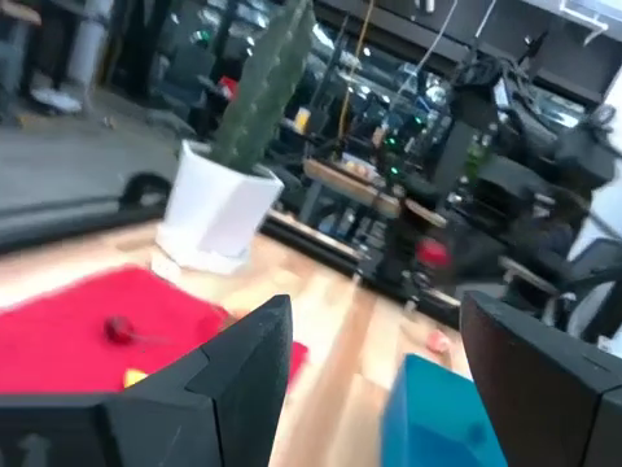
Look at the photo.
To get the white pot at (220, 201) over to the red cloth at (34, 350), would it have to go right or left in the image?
Left.
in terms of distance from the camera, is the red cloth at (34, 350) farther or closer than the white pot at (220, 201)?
Closer.
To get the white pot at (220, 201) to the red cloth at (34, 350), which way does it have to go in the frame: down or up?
Down.
